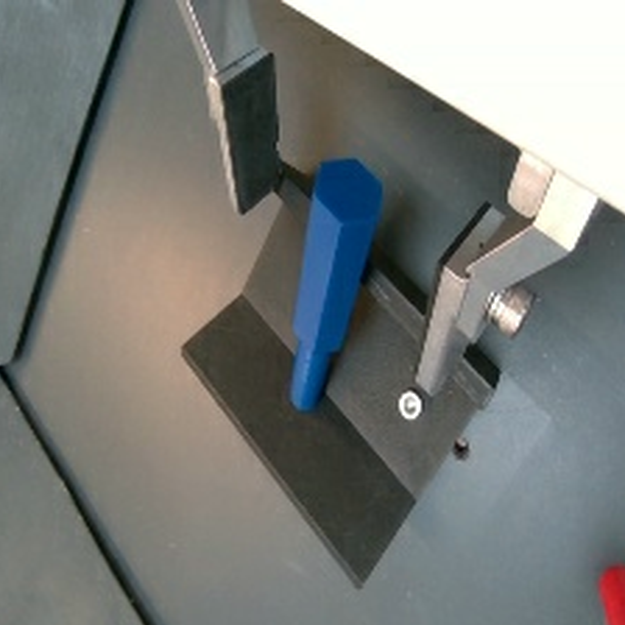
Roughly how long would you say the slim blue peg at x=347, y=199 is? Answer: It's about 95 millimetres long.
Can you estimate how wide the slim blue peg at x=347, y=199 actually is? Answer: My estimate is 20 millimetres.
